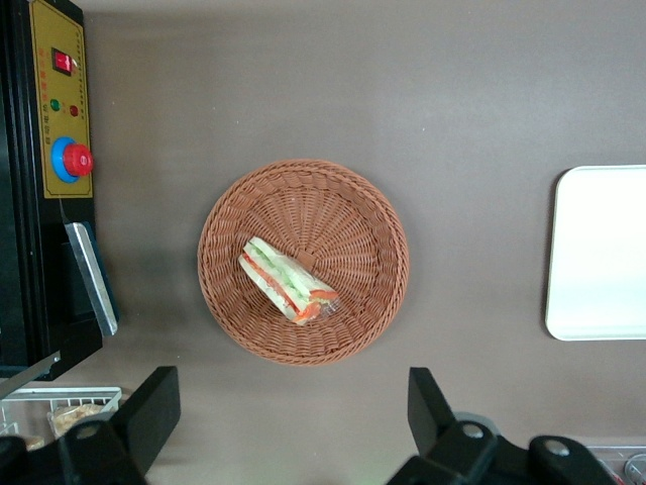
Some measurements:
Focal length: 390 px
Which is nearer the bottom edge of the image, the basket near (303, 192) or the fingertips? the fingertips
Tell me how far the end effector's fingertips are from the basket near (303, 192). approx. 42.2 centimeters
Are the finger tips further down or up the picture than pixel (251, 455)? up
